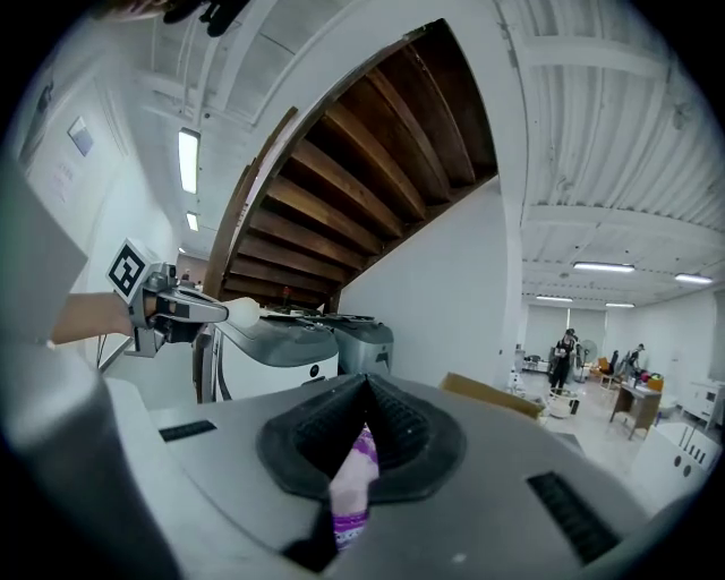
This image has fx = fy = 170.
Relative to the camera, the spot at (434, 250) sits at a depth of 1.43 m.
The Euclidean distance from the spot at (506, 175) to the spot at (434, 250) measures 0.88 m.
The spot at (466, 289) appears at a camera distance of 1.24 m.
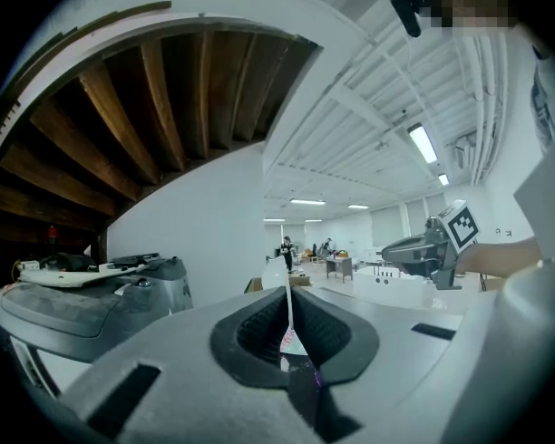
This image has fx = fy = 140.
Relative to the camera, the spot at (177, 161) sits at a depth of 1.03 m.
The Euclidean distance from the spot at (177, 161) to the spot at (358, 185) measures 3.85 m.
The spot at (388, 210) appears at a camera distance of 4.71 m.
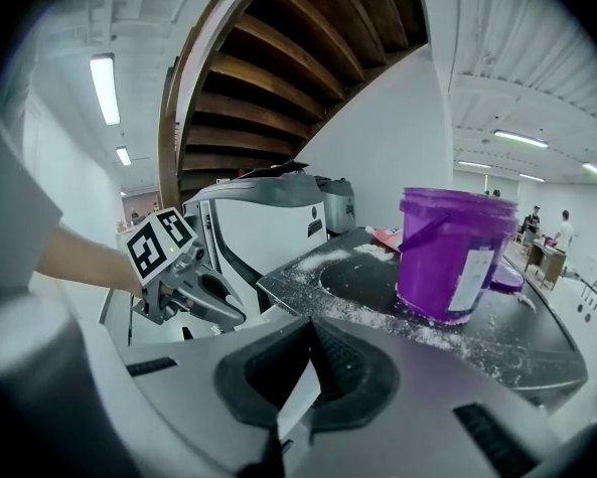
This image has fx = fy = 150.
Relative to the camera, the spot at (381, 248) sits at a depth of 0.39 m.
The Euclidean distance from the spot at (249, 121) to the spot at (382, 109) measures 1.17 m.
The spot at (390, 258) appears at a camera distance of 0.33 m.
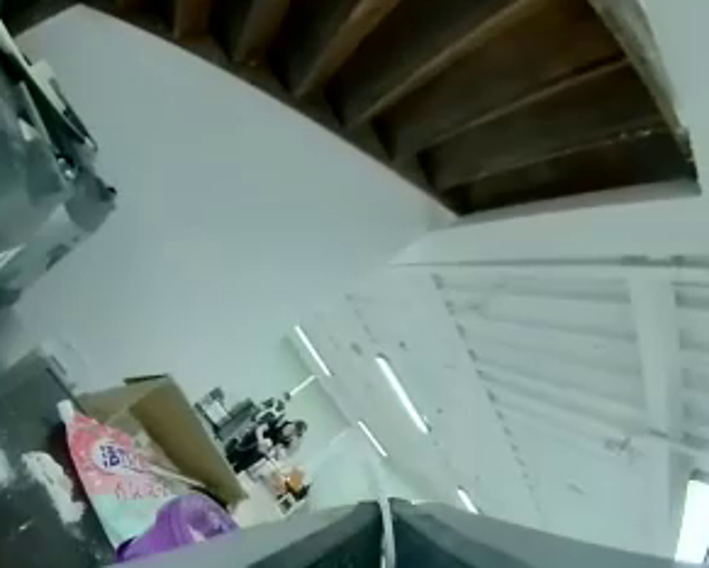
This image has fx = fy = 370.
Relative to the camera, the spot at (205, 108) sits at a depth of 1.44 m.
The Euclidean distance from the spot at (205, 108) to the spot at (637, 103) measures 1.56 m.
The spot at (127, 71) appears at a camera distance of 1.28 m.
